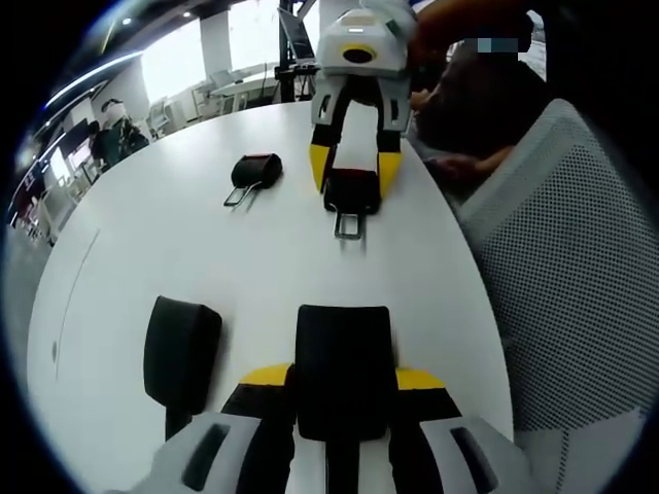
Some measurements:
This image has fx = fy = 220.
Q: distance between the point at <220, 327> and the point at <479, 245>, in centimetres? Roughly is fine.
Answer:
25 centimetres
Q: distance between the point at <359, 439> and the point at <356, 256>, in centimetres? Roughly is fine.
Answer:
13 centimetres
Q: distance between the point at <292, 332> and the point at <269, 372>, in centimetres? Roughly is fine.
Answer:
4 centimetres
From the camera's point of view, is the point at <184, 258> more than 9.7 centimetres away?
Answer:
Yes
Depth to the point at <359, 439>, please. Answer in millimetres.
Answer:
80 millimetres
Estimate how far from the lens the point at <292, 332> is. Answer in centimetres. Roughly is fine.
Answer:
14 centimetres
